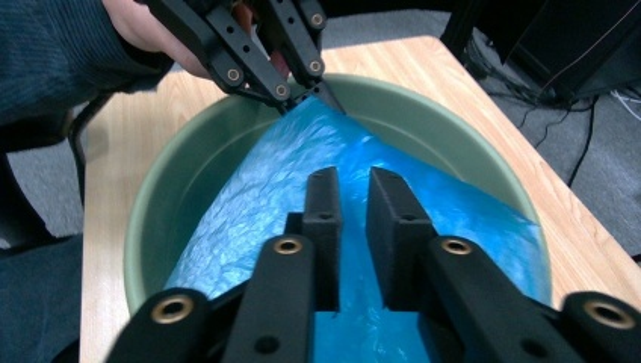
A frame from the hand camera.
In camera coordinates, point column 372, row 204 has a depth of 10.0 centimetres.
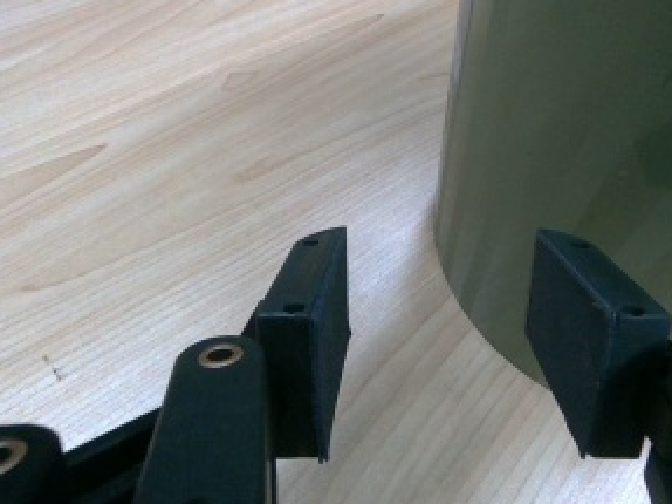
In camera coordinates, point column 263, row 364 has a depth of 7.3 centimetres.
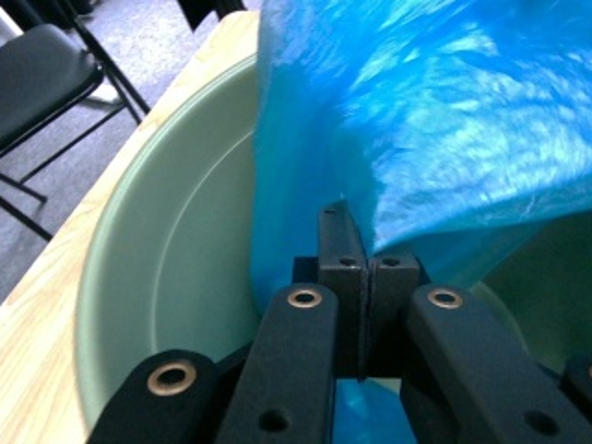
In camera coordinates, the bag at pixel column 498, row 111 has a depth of 9.1 centimetres.
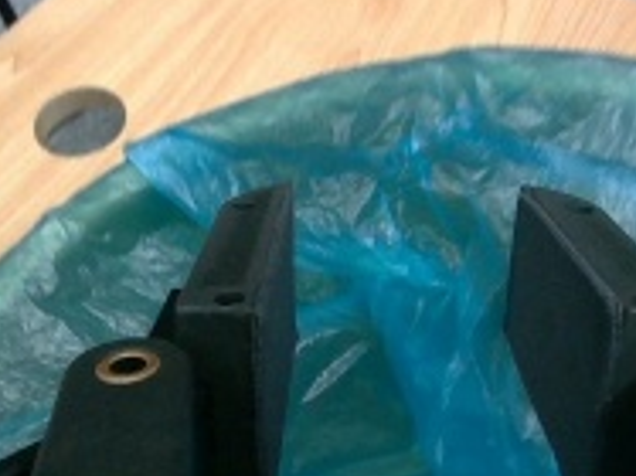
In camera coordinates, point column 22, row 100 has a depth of 41.4 centimetres.
